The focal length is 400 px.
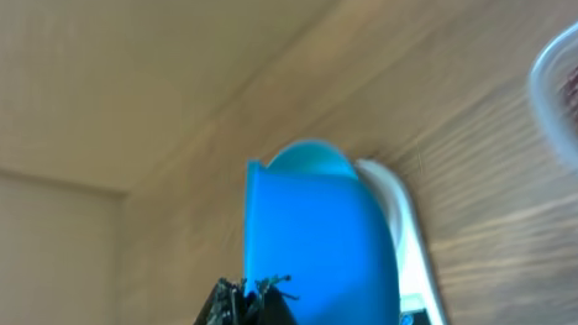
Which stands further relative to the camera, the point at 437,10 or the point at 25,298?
the point at 25,298

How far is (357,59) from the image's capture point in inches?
21.39

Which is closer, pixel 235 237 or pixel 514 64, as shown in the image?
pixel 514 64

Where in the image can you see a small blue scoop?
(322, 260)

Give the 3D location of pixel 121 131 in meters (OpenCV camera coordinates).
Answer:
(-0.340, -0.063, 0.787)

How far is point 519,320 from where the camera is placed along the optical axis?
1.146ft

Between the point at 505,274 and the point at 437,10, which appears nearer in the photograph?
the point at 505,274

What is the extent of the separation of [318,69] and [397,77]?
14.3 cm

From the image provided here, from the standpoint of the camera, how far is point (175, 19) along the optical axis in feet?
1.89

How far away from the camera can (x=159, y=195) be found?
936mm

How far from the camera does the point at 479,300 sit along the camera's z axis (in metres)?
0.37

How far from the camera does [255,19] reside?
60.4cm

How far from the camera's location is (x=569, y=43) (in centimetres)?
29.7

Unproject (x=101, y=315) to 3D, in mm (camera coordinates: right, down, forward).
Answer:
(-462, 379, 955)

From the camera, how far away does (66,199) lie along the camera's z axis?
3.144ft

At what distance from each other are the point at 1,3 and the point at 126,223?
0.68 m

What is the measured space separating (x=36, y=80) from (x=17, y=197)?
397 mm

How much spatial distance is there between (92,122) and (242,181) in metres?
0.33
